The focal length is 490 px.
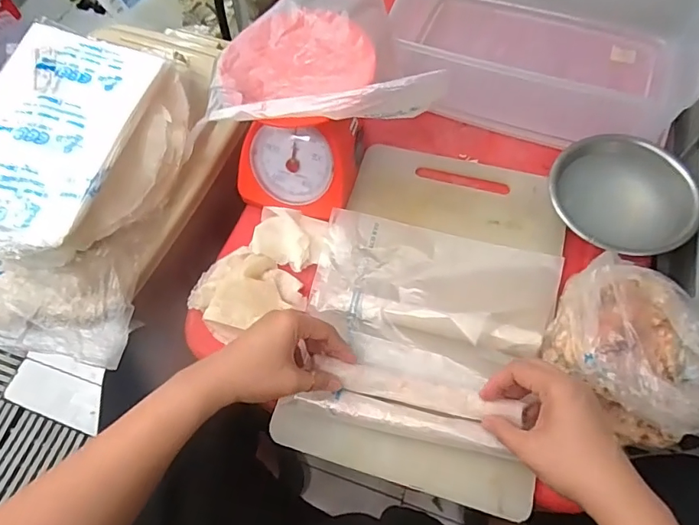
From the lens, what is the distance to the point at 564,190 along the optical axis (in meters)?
0.585

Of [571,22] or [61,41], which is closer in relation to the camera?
[61,41]

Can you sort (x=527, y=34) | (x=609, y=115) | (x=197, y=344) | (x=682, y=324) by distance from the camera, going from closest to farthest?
(x=682, y=324), (x=197, y=344), (x=609, y=115), (x=527, y=34)

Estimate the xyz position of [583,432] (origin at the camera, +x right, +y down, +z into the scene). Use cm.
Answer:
(17.9, 13.0, 38.0)

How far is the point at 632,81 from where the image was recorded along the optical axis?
699mm

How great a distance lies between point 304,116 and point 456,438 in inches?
13.61

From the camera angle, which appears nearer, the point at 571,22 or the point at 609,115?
the point at 609,115

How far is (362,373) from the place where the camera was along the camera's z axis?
493mm

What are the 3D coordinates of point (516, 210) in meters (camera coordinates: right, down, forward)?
(0.206, -0.065, 0.606)

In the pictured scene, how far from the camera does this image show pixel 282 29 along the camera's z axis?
0.542 meters

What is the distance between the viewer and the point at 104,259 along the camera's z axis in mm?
554

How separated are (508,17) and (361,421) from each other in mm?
649

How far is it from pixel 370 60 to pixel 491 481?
0.446 metres

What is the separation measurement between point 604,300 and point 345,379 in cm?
25.6

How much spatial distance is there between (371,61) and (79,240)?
38.4cm

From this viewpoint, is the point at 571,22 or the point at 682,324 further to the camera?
the point at 571,22

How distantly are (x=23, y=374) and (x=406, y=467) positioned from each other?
103.6 centimetres

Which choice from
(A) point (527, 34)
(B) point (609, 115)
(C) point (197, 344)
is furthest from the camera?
(A) point (527, 34)

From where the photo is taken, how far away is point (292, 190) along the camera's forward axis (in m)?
0.614

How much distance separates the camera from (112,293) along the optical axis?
21.39 inches

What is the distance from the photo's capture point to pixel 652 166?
1.925 ft

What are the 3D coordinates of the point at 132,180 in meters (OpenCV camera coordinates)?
(-0.251, -0.095, 0.553)

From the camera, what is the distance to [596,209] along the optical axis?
57.4 centimetres
